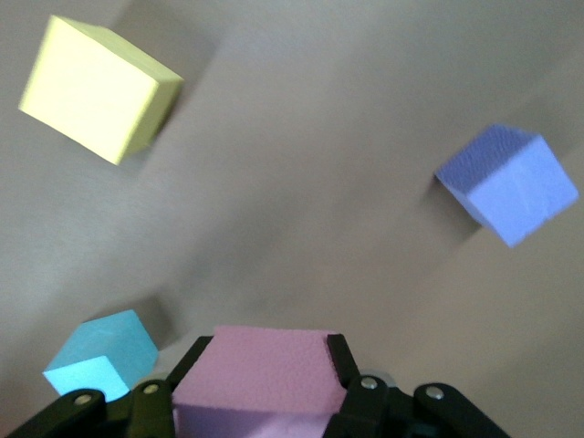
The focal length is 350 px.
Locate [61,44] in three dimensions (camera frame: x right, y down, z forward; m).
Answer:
(-0.131, -0.099, 0.196)

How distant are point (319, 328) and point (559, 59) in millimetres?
303

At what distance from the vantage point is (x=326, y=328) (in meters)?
0.358

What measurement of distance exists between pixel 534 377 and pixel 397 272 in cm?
21.7

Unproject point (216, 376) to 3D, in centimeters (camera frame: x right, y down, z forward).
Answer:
(-2.8, 5.6, 12.6)

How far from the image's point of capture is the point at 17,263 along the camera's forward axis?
32.0 centimetres

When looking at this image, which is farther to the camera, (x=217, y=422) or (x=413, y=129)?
(x=413, y=129)

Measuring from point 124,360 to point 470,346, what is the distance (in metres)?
0.341

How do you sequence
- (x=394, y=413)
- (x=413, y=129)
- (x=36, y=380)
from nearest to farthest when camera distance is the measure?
(x=394, y=413) < (x=413, y=129) < (x=36, y=380)

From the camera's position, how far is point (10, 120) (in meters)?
0.271

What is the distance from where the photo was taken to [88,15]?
0.803 ft

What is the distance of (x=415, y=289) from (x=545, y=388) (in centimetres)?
21.1

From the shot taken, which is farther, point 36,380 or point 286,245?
point 36,380

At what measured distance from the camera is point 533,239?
32.1 centimetres

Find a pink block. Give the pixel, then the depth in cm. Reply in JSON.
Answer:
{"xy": [259, 380], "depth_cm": 12.5}

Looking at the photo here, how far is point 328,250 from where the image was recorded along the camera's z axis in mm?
322

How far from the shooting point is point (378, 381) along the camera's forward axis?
0.373 ft

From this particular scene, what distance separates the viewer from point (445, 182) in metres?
0.283
